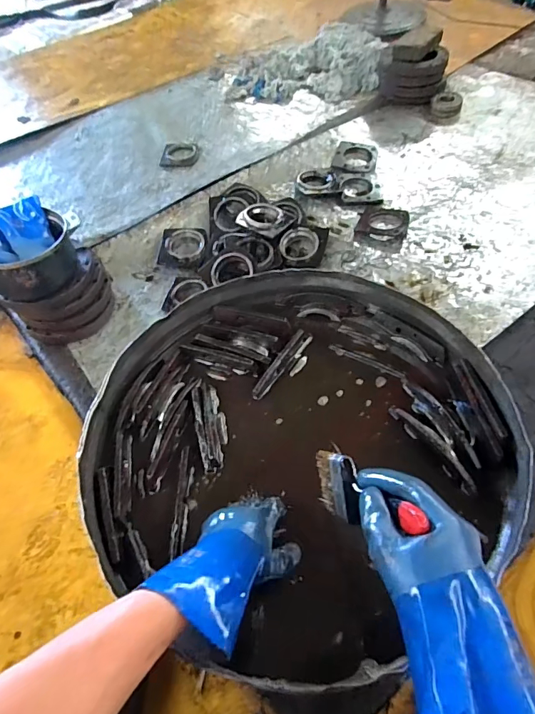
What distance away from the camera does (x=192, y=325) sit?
31.16 inches

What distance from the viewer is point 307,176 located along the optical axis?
151.3cm

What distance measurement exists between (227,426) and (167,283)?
79.3 centimetres

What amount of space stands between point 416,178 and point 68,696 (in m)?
1.634

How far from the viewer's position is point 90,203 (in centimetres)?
163.9

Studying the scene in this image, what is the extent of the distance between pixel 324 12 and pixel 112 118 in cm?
130.1

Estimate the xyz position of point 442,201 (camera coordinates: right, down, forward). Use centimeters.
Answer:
(57.1, -50.6, 145.0)

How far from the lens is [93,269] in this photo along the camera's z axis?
1.200 metres

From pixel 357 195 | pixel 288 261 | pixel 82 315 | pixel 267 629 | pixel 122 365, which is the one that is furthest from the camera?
pixel 357 195

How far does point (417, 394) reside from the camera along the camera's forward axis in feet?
2.224

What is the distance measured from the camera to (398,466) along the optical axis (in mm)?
644

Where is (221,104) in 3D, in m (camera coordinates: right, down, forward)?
(-0.203, -1.115, 1.965)

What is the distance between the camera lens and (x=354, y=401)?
690mm

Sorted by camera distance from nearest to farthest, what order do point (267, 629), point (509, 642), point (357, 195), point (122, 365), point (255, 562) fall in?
1. point (509, 642)
2. point (255, 562)
3. point (267, 629)
4. point (122, 365)
5. point (357, 195)

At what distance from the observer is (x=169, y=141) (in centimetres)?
187.7

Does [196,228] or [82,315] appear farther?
[196,228]

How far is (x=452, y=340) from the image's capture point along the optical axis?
67.9 cm

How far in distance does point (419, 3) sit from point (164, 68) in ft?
4.247

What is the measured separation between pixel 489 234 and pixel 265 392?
1062mm

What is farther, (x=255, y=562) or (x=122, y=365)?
(x=122, y=365)

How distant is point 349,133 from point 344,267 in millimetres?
705

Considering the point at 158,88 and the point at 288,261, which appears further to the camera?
the point at 158,88

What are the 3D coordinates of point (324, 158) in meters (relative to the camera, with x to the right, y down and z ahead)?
(0.207, -0.725, 1.622)
